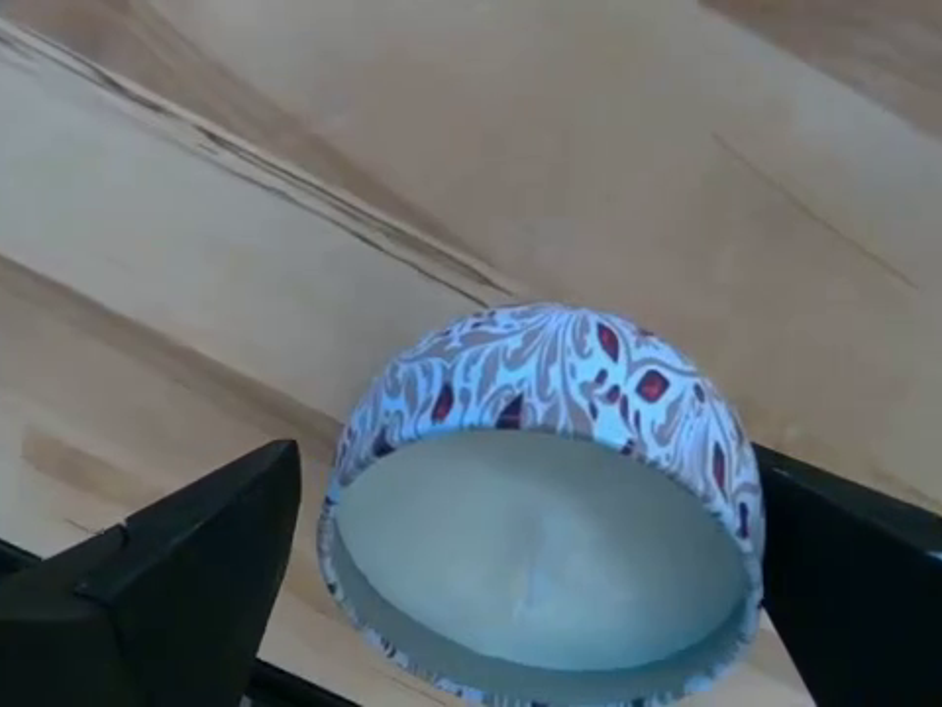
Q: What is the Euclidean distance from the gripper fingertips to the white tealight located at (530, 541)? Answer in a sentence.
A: The separation between the fingertips and the white tealight located at (530, 541) measures 1.7 centimetres.
